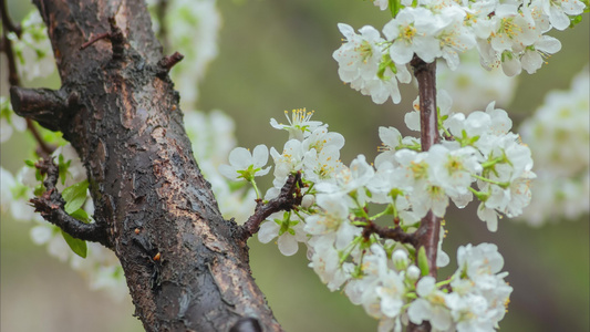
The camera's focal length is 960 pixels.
Input: Depth of the slender branch located at (426, 101) from the viewer, in centimeters? No need to be exact. Leave out the unit.
Output: 56
Input: From this vantage point, how far off is the surface at (402, 200), in centimeters? No need to be exact. Leave out the unit.
Output: 53
Input: How far away does the surface at (425, 222) sit from the point where this was shot, in centimeters? No need to be exact. Leave out the unit.
Output: 53
Input: Say the depth of the surface at (479, 27). Answer in centimeters. No need to be exact. Leave out the unit.
Output: 56
Input: How far does the camera sit from the surface at (175, 138), in centimeters? No need to be exact. Leave out the unit.
Output: 64
